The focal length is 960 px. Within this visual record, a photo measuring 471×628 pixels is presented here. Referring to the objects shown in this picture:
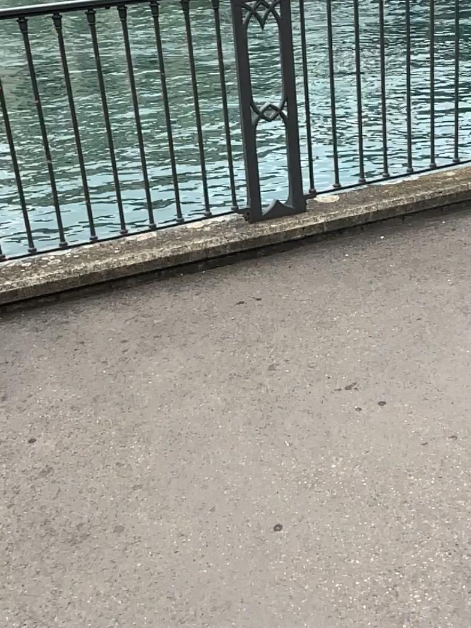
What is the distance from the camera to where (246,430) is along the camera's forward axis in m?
2.86

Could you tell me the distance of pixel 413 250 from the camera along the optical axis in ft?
13.2

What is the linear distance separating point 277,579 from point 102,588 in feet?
1.35

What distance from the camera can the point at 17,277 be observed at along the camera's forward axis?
12.7 ft

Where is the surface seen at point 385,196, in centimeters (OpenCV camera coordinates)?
(71, -55, 448)

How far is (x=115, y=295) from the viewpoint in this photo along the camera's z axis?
3863mm

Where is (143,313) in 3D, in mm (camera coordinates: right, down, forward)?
(-352, -2, 3685)

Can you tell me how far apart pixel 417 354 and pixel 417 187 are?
154 centimetres

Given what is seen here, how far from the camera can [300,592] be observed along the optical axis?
221 centimetres

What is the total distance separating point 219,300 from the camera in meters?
3.73

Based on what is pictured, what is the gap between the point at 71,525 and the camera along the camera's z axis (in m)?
2.54

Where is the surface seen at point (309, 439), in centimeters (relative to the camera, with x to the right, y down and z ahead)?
(21, 36, 279)

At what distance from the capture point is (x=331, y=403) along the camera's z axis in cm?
295

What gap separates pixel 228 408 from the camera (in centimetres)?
299
